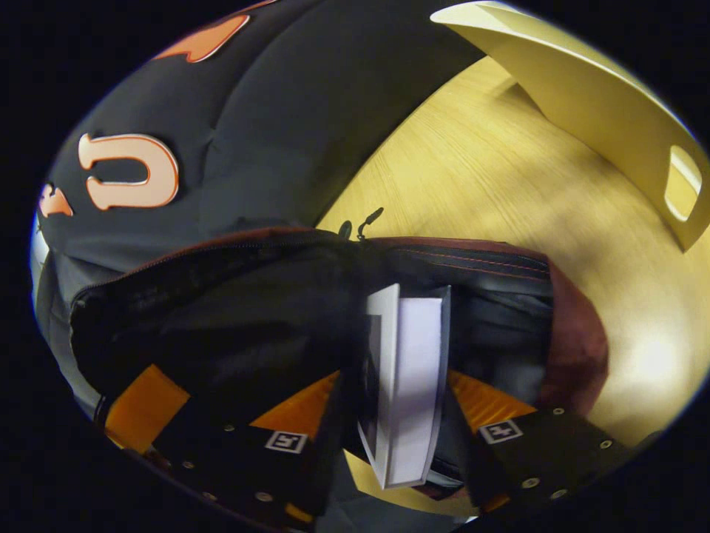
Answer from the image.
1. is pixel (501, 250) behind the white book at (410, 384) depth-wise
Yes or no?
Yes
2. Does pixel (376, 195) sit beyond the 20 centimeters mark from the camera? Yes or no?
Yes
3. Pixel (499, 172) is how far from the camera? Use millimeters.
The camera is separated from pixel (499, 172) by 210 millimeters.
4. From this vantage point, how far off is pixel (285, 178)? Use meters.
Pixel (285, 178) lies at roughly 0.428 meters from the camera.
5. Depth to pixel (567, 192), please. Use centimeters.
Along the camera's viewing axis, pixel (567, 192) is 14.3 centimeters out.
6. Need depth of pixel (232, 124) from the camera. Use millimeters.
Pixel (232, 124) is at a depth of 275 millimeters.
